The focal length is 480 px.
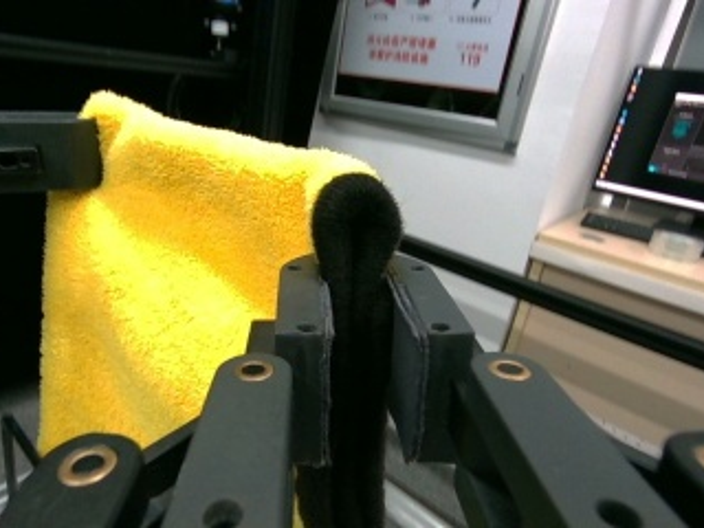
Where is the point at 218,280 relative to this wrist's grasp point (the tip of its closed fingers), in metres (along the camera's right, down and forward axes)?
(-0.040, -0.001, 0.033)

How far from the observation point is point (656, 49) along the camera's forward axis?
4.988 ft

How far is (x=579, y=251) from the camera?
1.175m

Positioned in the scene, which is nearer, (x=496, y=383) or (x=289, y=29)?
(x=496, y=383)

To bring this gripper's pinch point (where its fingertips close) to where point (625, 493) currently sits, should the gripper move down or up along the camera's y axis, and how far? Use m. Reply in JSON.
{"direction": "down", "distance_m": 0.017}

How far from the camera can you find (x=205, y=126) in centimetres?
135.5

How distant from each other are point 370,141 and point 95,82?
2.500ft

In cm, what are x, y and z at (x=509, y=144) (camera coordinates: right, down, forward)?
(38.1, -29.4, 120.7)

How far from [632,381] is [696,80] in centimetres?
80.7

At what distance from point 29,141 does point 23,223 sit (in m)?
1.333

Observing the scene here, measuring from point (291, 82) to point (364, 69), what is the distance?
0.217m

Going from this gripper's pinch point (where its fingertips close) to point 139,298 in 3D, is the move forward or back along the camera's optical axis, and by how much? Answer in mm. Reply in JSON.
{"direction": "forward", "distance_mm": 37}

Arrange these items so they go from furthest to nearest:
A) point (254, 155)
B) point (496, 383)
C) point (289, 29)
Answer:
point (289, 29), point (254, 155), point (496, 383)

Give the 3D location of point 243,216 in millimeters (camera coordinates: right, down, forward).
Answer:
(-32, -14, 137)

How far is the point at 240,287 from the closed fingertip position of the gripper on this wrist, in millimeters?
43

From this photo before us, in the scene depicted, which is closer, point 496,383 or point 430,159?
point 496,383

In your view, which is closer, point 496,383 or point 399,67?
point 496,383

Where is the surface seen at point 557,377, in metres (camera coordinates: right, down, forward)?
(0.533, 0.296, 1.298)

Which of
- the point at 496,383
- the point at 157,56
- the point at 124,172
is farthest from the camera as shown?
the point at 157,56

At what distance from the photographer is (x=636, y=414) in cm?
120.7

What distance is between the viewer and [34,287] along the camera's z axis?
4.294 ft

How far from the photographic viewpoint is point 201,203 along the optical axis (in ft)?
0.493

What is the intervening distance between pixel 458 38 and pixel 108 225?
124.5 cm

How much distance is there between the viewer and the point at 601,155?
1474 millimetres

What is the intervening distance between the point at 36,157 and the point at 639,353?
4.293ft

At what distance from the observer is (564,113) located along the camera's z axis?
113.3 centimetres

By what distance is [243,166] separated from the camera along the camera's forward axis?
0.441 feet
